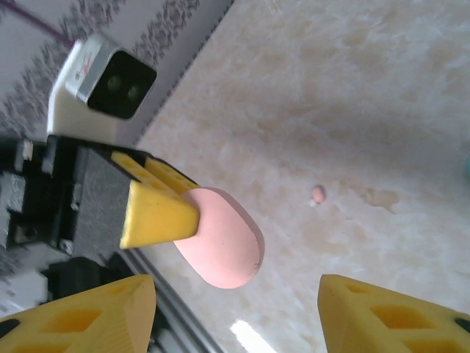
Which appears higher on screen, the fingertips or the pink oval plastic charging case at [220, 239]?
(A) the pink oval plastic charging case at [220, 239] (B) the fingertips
A

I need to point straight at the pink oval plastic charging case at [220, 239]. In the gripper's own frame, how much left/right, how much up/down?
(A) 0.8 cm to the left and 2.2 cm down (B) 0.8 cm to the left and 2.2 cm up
A

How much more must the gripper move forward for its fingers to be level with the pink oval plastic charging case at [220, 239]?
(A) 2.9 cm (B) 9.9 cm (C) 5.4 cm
C

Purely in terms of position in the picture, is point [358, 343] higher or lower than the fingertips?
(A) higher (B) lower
B

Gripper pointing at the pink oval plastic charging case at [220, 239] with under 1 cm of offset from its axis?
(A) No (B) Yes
A

